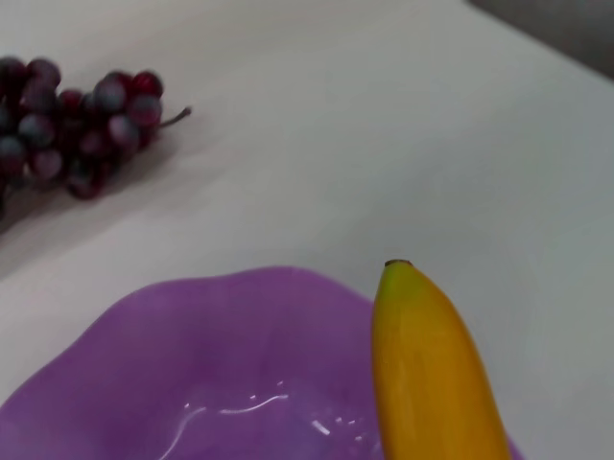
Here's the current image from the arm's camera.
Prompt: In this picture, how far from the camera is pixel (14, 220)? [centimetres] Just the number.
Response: 39

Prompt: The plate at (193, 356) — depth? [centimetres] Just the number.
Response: 33

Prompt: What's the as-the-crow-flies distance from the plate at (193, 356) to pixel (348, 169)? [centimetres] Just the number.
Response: 18

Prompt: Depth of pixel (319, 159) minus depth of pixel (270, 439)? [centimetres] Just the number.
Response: 11

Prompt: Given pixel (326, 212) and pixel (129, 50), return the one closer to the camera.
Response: pixel (326, 212)

